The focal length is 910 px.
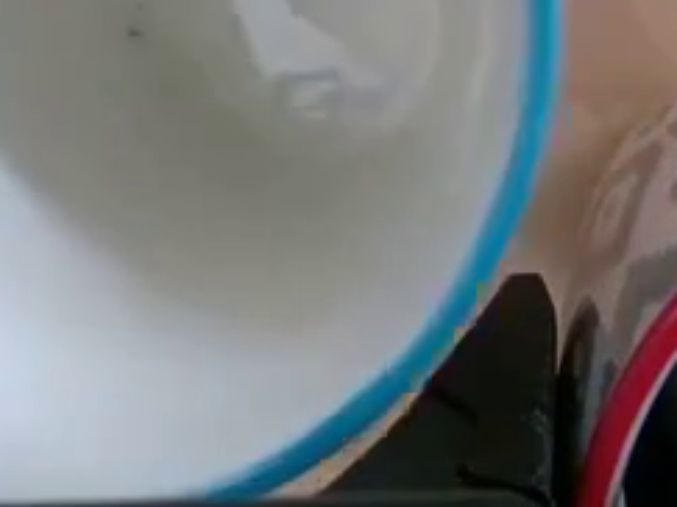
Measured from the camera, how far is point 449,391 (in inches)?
2.96

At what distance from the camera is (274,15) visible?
0.160 m

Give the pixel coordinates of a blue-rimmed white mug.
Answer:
[59,20]

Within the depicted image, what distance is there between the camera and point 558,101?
166mm

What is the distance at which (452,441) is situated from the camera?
6.7 centimetres

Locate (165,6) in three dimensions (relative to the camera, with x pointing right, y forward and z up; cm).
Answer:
(-3.0, 16.2, 4.4)

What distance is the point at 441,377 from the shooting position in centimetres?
7.8

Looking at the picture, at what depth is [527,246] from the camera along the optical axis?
0.174m

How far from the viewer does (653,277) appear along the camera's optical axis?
72mm

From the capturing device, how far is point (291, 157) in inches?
6.44
